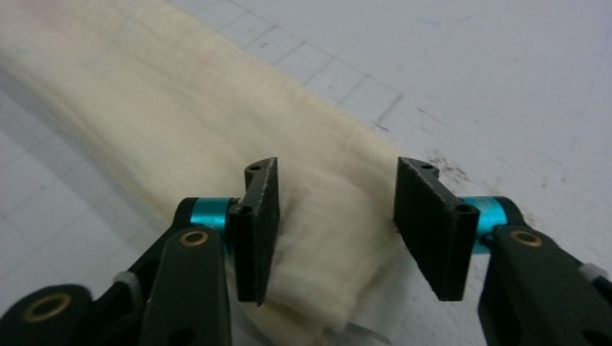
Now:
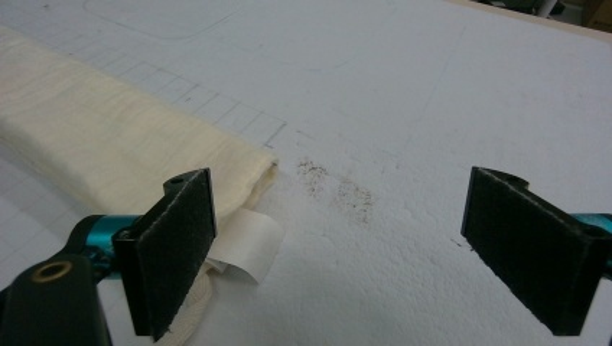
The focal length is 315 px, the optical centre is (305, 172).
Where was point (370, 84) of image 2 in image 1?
[508, 51]
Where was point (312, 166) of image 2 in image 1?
[446, 165]
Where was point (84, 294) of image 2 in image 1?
on the gripper
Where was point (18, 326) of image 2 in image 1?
on the gripper
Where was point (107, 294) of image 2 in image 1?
hidden
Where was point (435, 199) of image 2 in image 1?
out of view
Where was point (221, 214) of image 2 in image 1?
[341, 236]
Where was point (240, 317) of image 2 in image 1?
out of view
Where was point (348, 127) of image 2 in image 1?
[487, 111]
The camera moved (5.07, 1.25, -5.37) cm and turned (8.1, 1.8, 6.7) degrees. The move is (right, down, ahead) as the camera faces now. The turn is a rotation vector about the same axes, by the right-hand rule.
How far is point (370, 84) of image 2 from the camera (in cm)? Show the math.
Match in image 1: (508, 51)
Lens distortion: small
With the camera's turn undone = (508, 51) rotated by (-8.1, -1.8, -6.7) degrees = (473, 81)
Parallax in x = 473 - 370 = 103 px
Pixels from centre = 473 - 305 = 168 px
Depth = (focal length * move right - pixels from centre * move ahead) / parallax = (315 * 5.07 - 168 * (-5.37)) / 103 = (1597.05 - (-902.16)) / 103 = 2499.21 / 103 = 24.3 cm
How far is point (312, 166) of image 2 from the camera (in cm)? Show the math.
Match in image 1: (446, 165)
Lens distortion: small
With the camera's turn undone = (446, 165) rotated by (-8.1, -1.8, -6.7) degrees = (436, 194)
Parallax in x = 436 - 312 = 124 px
Pixels from centre = 436 - 305 = 131 px
Depth = (focal length * move right - pixels from centre * move ahead) / parallax = (315 * 5.07 - 131 * (-5.37)) / 124 = (1597.05 - (-703.47)) / 124 = 2300.52 / 124 = 18.6 cm
